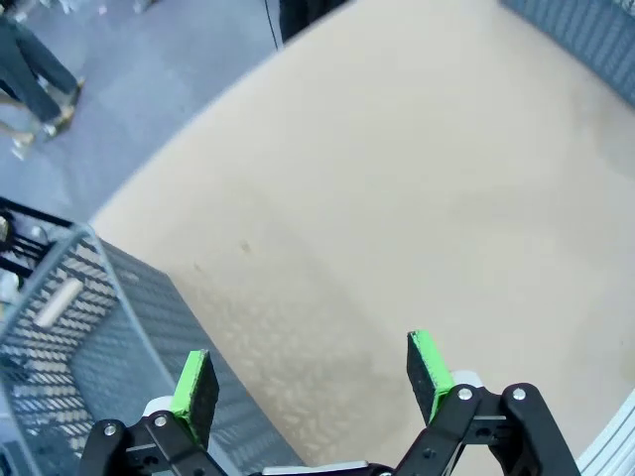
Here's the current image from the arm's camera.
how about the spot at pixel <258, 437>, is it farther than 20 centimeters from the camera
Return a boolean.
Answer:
true
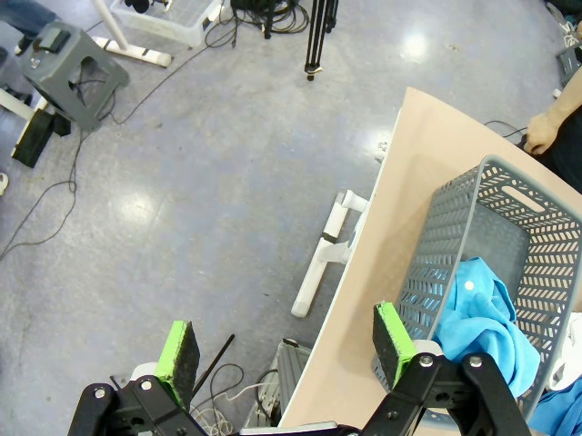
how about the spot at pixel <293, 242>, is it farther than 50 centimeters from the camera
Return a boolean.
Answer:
true
